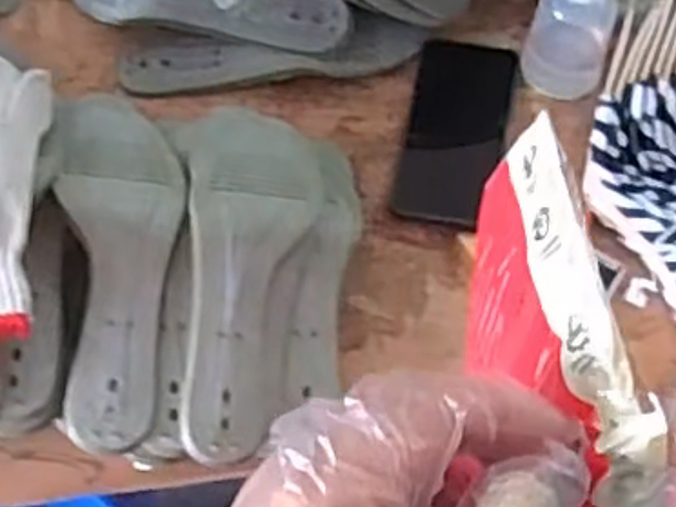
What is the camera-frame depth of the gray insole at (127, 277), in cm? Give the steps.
Edge pixels: (118, 99), (118, 453)
Real size parallel to the image plane ≈ 22.4 cm
Apparent size = 453 - 99 = 354 px
Focal length ≈ 1050 px
Distance = focal length × real size / apparent size = 1050 × 22.4 / 354 = 66.4 cm
